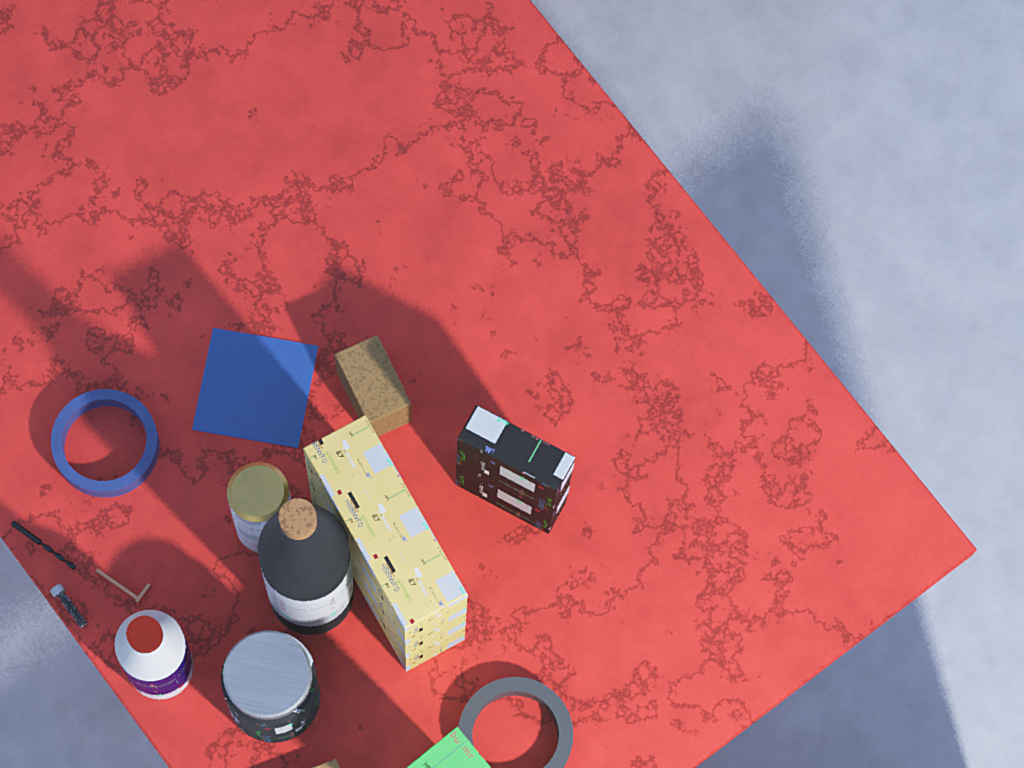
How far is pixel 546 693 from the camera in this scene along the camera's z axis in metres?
2.579

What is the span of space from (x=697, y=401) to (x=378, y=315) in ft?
0.994

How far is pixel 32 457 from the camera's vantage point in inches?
104.25

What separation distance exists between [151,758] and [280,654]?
95.3cm

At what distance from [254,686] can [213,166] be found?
0.528 meters

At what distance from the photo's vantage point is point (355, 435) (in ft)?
8.049

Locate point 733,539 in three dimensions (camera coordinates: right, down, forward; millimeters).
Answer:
(200, 140, 2646)

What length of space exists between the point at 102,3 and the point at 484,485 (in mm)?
602

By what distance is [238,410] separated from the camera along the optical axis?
266.3 centimetres

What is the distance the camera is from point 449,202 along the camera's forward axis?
2725 mm

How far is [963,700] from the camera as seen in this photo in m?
3.429

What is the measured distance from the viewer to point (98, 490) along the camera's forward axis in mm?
2617

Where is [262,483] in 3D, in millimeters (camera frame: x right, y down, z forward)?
(-213, 85, 2510)

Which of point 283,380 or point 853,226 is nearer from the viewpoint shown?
point 283,380

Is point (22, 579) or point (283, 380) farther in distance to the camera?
point (22, 579)

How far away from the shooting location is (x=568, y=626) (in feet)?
8.597

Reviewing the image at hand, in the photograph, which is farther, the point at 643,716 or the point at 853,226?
the point at 853,226
